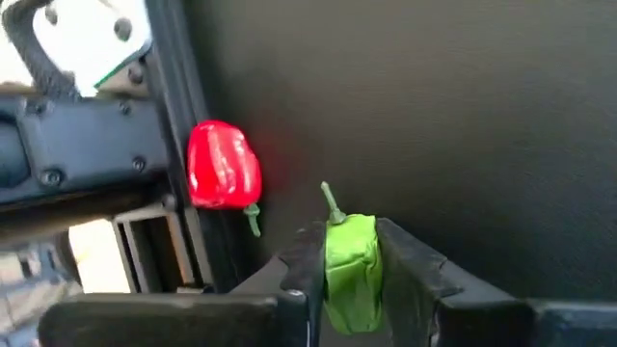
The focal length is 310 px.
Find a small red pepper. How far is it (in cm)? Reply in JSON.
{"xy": [224, 164], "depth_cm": 13.0}
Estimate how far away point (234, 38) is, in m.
0.13
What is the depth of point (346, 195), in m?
0.12
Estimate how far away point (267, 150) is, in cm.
13.7
